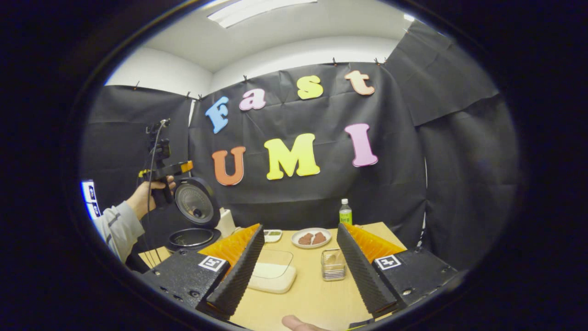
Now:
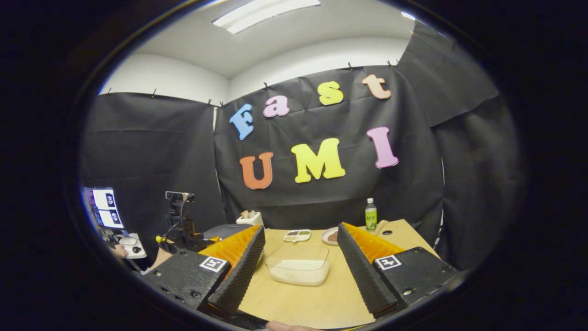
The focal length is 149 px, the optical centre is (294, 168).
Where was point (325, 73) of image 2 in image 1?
[307, 68]
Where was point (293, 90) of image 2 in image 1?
[272, 83]
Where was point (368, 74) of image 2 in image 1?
[352, 70]
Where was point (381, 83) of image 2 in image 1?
[365, 80]
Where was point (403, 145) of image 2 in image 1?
[383, 143]
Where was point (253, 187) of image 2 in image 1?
[224, 183]
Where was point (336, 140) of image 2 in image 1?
[312, 136]
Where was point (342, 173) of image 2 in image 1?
[317, 170]
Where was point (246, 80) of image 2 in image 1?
[229, 74]
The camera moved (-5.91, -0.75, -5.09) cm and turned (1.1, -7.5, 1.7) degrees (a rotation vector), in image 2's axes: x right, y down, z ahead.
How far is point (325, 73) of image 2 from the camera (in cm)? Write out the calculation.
Same point in image 1: (307, 68)
Lens distortion: too large to triangulate
Estimated depth ≈ 98.7 cm
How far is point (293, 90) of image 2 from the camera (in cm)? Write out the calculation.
Same point in image 1: (272, 83)
Lens distortion: too large to triangulate
Estimated depth ≈ 107.2 cm
